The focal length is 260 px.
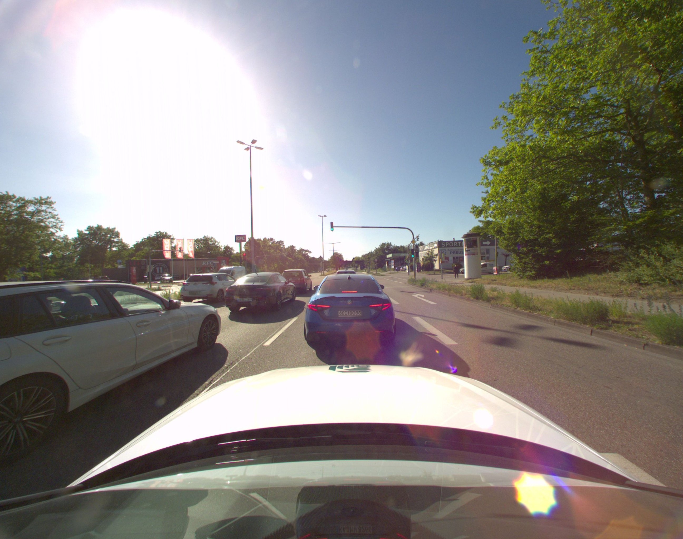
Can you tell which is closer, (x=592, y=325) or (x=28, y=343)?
(x=28, y=343)

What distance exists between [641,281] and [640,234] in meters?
2.38

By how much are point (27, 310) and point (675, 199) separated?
57.5ft

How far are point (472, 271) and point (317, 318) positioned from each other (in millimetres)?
20976

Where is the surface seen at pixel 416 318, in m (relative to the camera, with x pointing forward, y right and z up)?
(7.81, 2.16, -1.52)

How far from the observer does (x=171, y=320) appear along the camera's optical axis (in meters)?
3.95

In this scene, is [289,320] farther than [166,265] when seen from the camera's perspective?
No

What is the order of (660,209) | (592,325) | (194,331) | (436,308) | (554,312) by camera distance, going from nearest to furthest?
(194,331), (592,325), (554,312), (436,308), (660,209)

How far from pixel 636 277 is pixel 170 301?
14969mm

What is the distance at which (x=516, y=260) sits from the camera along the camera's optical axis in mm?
16263

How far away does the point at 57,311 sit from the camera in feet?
8.62

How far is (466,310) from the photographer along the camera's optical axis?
9151mm

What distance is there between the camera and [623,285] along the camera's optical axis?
9.86 meters

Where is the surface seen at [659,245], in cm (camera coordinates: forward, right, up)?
(905, 1111, 77)

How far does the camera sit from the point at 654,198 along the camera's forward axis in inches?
453

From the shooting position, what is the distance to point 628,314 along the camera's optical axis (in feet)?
20.8

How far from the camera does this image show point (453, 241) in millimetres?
54941

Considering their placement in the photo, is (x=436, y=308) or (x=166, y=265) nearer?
(x=436, y=308)

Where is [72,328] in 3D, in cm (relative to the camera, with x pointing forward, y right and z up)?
(261, -280, -61)

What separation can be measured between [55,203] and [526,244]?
3699cm

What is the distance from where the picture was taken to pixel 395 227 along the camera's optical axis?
24.8 meters

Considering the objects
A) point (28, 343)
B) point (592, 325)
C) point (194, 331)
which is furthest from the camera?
point (592, 325)

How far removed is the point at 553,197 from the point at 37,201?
37920 mm
